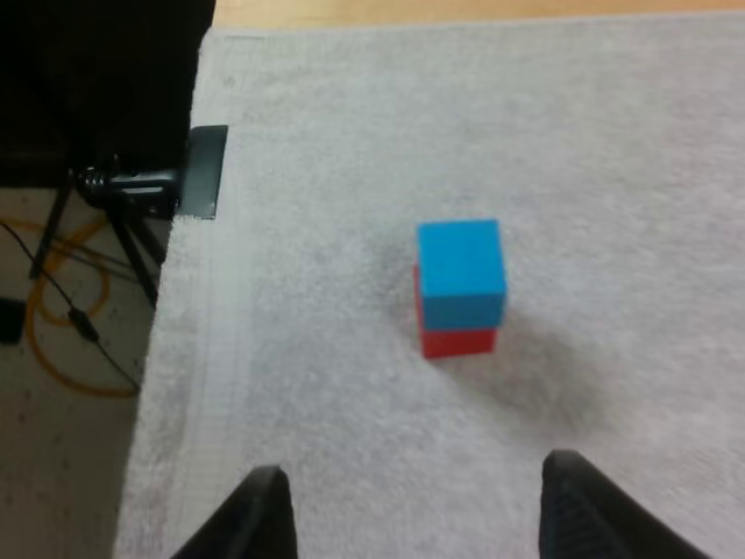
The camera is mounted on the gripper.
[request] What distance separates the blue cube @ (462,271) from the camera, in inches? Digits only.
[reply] 12
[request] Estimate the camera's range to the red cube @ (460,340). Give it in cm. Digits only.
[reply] 36
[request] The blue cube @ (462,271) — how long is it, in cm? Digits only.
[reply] 5
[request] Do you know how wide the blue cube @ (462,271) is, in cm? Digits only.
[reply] 4
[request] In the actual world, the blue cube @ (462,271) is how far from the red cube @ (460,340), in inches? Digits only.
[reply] 2
